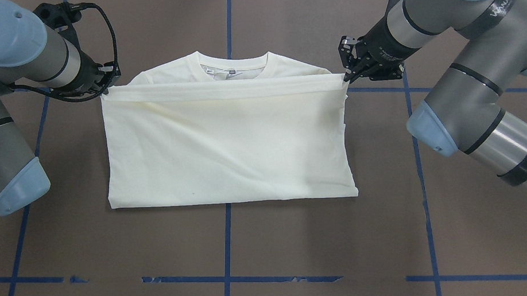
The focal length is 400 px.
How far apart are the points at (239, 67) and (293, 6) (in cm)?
21.9
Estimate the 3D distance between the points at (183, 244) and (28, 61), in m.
0.449
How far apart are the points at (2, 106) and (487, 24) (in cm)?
62.0
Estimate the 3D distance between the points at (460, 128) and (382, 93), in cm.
38.4
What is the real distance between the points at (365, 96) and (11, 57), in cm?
69.7
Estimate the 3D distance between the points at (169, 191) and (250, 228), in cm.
17.6
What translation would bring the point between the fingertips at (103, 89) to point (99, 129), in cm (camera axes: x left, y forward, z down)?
3.5, 7.4, 7.6
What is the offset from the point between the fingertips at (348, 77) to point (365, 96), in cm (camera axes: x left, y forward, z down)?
-6.9, 11.1, 2.4
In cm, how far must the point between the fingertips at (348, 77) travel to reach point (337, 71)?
14.0
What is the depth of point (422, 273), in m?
0.764
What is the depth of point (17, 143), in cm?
50.8
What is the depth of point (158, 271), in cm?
76.0
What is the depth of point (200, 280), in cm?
75.9
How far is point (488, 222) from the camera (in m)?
0.798
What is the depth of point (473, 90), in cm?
51.7
